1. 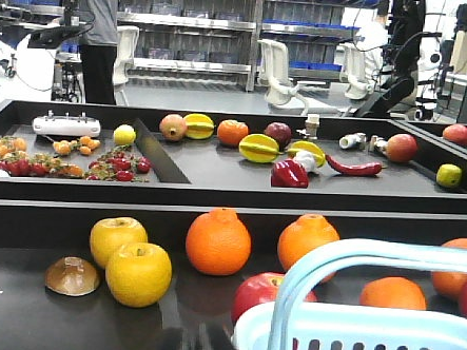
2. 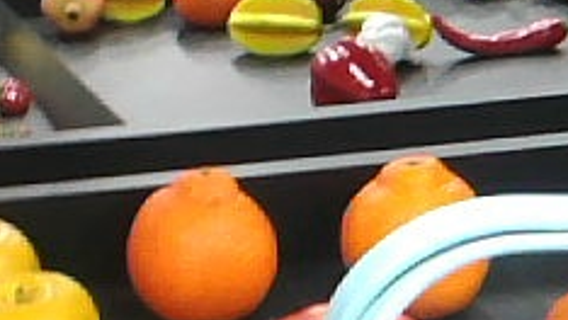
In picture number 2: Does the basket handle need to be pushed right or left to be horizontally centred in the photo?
left

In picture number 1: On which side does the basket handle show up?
right

